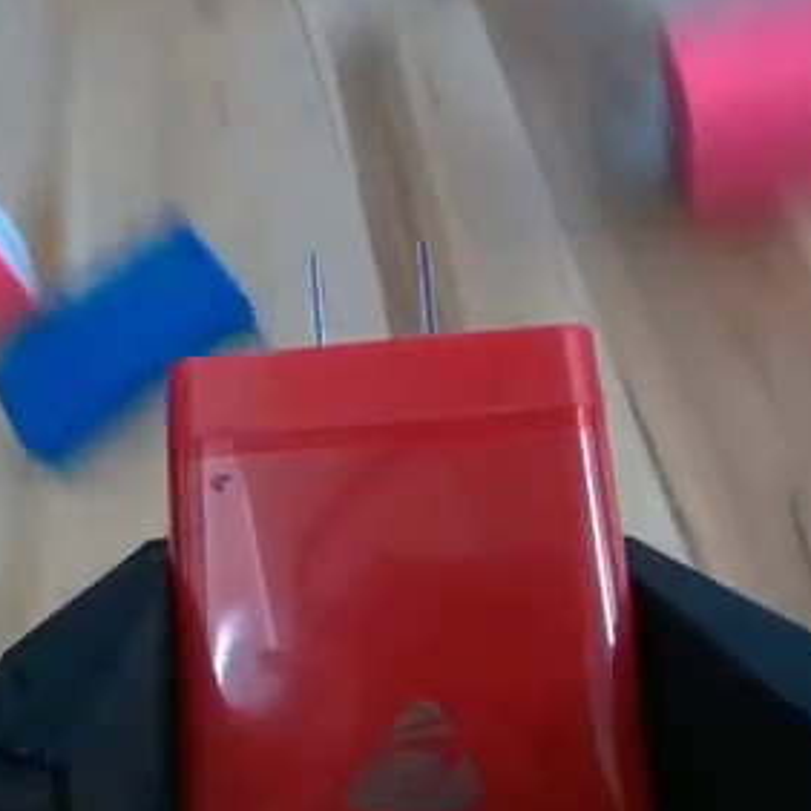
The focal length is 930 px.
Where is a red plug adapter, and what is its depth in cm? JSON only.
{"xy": [395, 614], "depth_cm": 8.9}
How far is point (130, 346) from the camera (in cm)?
21.9
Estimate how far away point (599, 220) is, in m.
0.215
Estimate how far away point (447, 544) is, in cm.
9.0
